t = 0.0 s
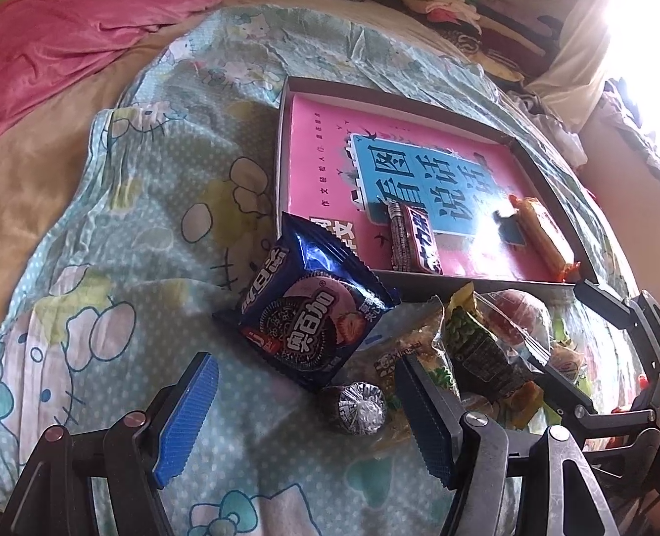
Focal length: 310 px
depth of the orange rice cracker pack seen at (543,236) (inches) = 9
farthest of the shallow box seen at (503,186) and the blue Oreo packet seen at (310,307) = shallow box
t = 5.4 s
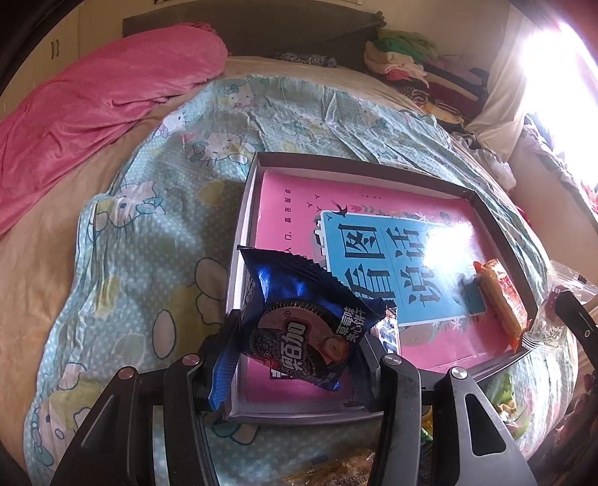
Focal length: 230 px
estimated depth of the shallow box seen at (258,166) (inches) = 9
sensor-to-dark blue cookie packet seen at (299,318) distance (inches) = 3
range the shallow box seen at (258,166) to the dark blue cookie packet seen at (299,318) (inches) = 7
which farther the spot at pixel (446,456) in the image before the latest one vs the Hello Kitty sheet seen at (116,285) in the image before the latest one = Hello Kitty sheet seen at (116,285) in the image before the latest one
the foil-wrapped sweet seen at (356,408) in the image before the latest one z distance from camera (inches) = 5
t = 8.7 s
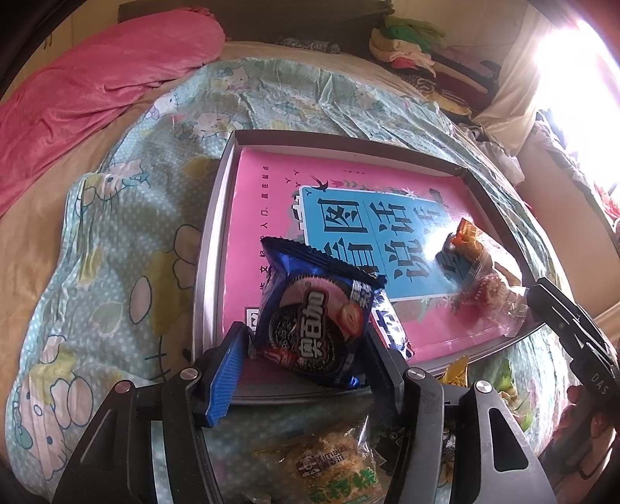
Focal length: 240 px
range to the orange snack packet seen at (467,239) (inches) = 7
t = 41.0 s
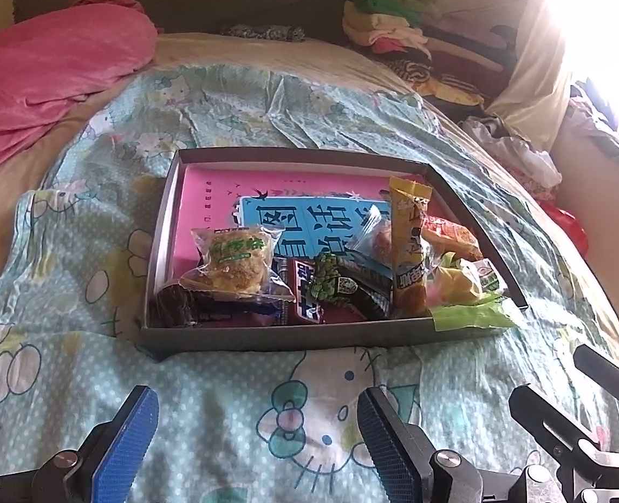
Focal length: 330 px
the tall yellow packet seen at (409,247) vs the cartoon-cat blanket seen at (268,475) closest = cartoon-cat blanket
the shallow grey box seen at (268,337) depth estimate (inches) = 8
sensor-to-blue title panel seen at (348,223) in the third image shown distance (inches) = 8
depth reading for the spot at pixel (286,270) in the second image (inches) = 3
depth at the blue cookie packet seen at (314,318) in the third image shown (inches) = 3
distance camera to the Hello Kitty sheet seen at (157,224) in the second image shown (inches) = 6
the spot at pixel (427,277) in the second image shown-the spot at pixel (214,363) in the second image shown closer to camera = spot at pixel (214,363) in the second image shown
